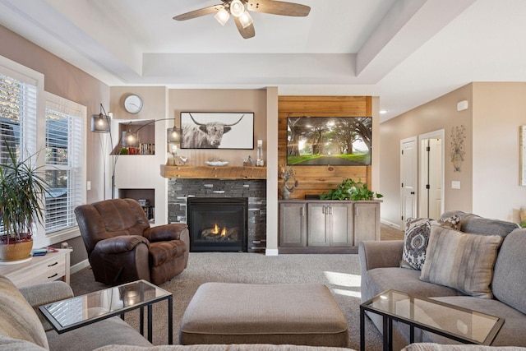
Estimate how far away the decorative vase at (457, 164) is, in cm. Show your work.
Edges: (457, 154), (457, 172)
True size ≈ 27.8 cm
Size in pixels = 172 − 154 = 18 px
Focal length ≈ 300 px
Distance = focal length × true size ÷ size in pixels = 300 × 27.8 ÷ 18 = 463.3 cm
